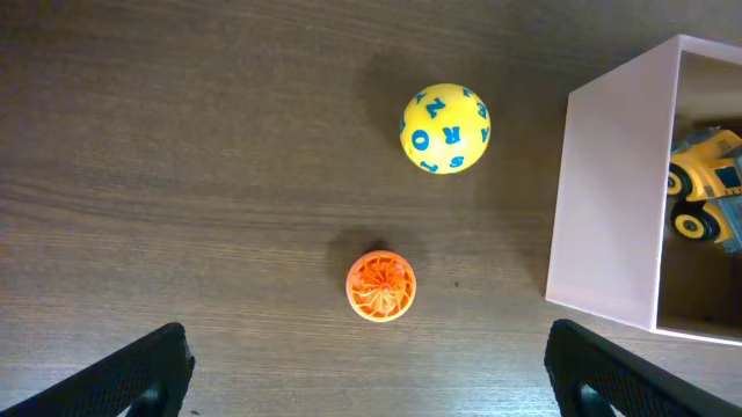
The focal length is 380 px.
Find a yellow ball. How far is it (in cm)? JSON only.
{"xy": [444, 134], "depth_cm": 25.3}
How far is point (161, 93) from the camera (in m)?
0.29
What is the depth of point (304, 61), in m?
0.30
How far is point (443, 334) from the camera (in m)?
0.31
